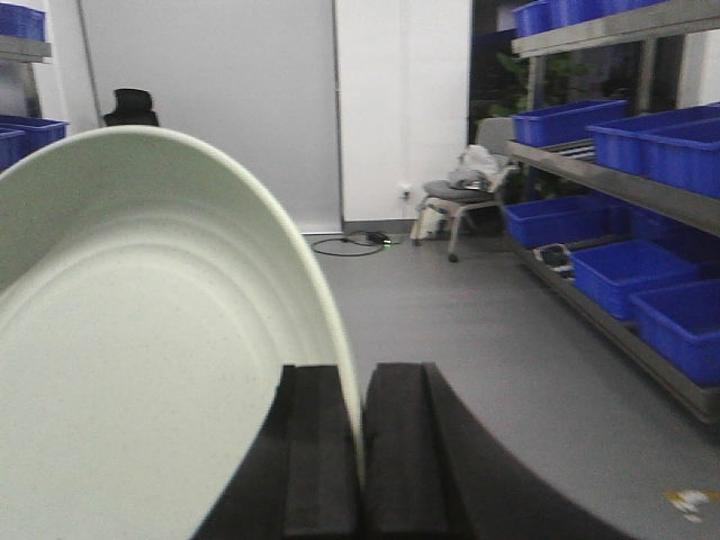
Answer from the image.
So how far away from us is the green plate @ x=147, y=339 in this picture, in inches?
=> Around 6.6 in.
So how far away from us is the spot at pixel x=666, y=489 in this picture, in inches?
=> Around 56.8 in.
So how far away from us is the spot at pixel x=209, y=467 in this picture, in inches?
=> Around 6.3 in.
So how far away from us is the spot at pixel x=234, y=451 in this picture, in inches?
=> Around 6.3 in.
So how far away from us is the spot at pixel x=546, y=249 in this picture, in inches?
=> Around 110.9 in.
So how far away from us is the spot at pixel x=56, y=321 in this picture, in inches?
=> Around 7.0 in.
